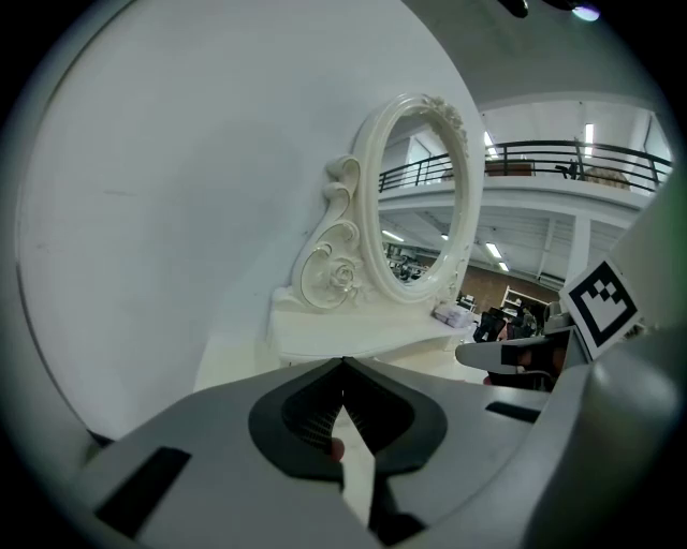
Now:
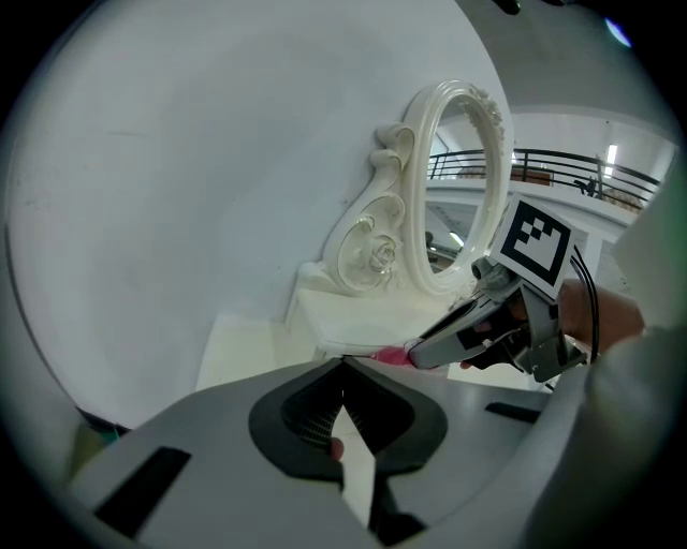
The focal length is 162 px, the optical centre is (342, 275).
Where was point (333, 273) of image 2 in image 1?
[299, 296]
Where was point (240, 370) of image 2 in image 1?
[227, 379]
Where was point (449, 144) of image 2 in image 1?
[430, 148]
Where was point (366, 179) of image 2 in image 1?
[323, 210]
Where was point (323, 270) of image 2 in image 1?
[291, 294]
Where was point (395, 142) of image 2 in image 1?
[342, 173]
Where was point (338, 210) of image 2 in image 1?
[300, 241]
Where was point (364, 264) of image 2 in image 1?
[327, 285]
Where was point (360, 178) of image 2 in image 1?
[317, 209]
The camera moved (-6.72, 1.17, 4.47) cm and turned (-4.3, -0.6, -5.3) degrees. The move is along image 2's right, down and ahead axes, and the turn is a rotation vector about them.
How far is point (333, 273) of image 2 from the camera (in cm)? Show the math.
Same point in image 1: (299, 296)
Lens distortion: small
With the camera's turn undone = (299, 296) rotated by (4.3, 0.6, 5.3) degrees = (300, 280)
Shift in x = 300 - 333 = -33 px
Pixels from centre = 300 - 342 = -42 px
Depth = (focal length × move right - pixels from centre × move ahead) / shift = (162 × (-6.72) - (-42) × 4.47) / (-33) = (-1088.64 - (-187.74)) / (-33) = -900.9 / (-33) = 27.3 cm
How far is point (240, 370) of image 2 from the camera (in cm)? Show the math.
Same point in image 1: (227, 379)
Lens distortion: too large to triangulate
Depth ≈ 16.9 cm
